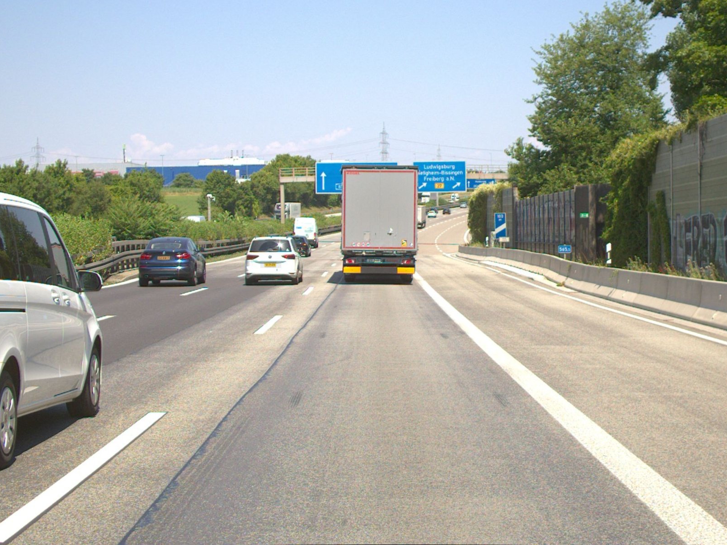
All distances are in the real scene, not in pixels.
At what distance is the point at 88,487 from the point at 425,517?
2.22 metres

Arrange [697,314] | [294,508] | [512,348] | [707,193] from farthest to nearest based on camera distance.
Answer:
1. [707,193]
2. [697,314]
3. [512,348]
4. [294,508]

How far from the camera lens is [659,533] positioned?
8170 millimetres

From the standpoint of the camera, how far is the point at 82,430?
40.7ft

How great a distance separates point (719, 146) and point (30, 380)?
3189 cm

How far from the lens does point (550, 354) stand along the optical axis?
20793mm

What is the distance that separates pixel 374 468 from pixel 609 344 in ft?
43.1

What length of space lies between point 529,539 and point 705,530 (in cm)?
99

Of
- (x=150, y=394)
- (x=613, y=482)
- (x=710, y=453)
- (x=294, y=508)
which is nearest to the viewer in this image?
(x=294, y=508)

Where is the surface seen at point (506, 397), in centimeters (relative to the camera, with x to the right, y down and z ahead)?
(140, 122, 1519)

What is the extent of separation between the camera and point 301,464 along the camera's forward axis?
1063cm

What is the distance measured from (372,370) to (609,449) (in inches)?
272

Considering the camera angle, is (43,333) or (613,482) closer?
(613,482)

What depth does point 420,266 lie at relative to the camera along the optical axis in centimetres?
5115

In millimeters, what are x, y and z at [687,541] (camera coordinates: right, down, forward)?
(1644, 1357, 7879)

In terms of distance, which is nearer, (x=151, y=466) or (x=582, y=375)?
(x=151, y=466)

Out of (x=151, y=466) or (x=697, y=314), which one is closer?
(x=151, y=466)

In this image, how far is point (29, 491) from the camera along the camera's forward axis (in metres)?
9.56

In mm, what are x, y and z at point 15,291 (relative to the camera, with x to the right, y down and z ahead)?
(-2311, 123, 10380)

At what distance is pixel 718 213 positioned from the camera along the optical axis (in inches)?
1595

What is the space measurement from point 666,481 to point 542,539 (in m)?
2.10

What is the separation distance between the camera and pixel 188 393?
15228mm

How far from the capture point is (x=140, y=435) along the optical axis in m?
12.0
